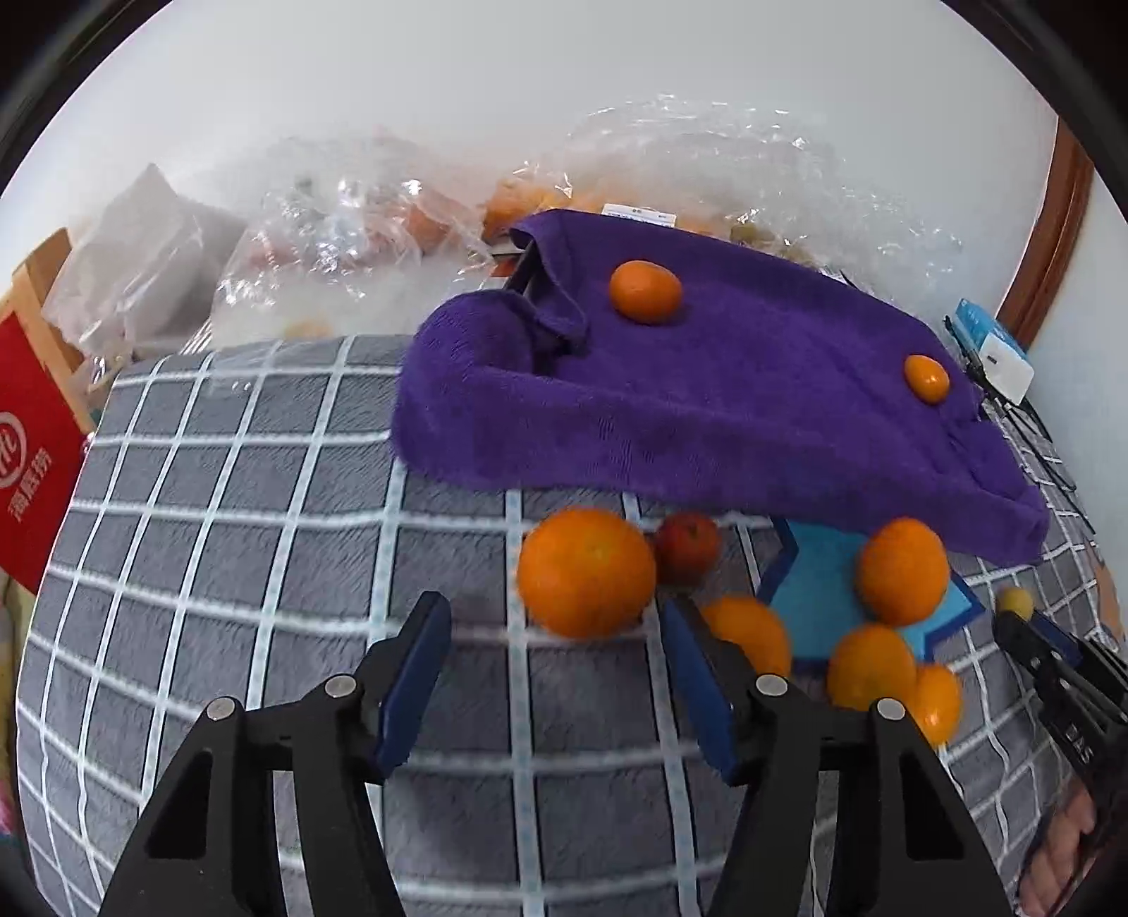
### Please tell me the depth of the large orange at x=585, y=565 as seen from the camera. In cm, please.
Estimated at 11.2 centimetres.

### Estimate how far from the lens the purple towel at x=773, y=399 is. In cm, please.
It's roughly 19.7 centimetres from the lens.

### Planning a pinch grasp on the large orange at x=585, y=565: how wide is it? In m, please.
Maybe 0.038 metres.

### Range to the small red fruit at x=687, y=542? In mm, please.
I'd estimate 130 millimetres.

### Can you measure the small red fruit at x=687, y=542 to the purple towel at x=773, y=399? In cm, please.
Best guess: 11.4 centimetres.

